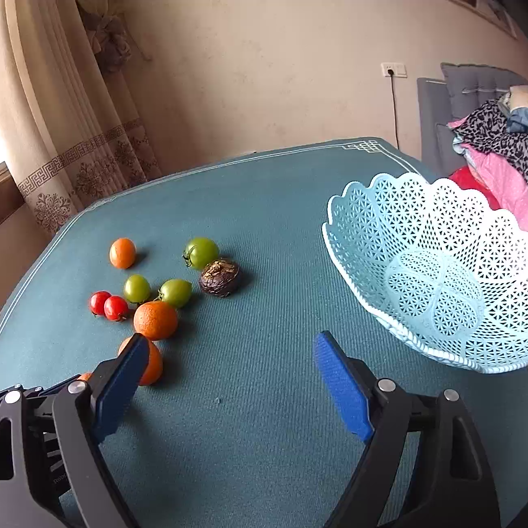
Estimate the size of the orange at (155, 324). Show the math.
Physical span: about 3.3 cm
Edges: (155, 300), (155, 340)
Span in the image = 340 - 300 = 40 px
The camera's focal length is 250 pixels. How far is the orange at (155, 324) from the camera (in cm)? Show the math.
Depth = focal length * physical span / span in the image = 250 * 3.3 / 40 = 20.6 cm
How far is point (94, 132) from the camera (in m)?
0.797
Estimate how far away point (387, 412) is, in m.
0.054
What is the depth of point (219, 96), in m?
1.145
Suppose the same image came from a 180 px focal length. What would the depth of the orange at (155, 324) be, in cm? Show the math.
Depth = focal length * physical span / span in the image = 180 * 3.3 / 40 = 14.8 cm
